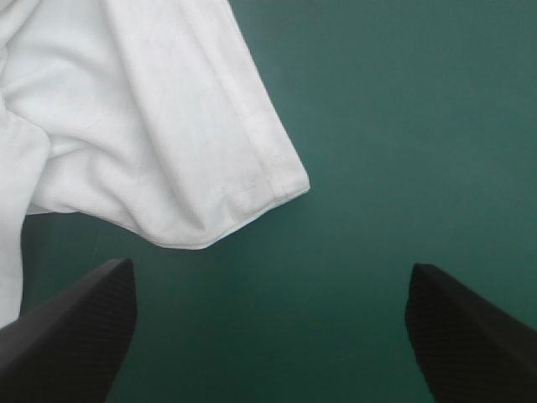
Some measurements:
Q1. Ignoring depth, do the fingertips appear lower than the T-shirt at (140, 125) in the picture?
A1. Yes.

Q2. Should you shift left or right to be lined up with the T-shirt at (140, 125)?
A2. Left.

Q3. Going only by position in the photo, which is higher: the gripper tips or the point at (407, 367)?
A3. The gripper tips.

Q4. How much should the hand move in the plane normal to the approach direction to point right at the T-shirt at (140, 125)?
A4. 7.3 cm left and 2.1 cm up.

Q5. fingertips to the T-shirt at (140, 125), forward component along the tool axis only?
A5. 12.5 cm.

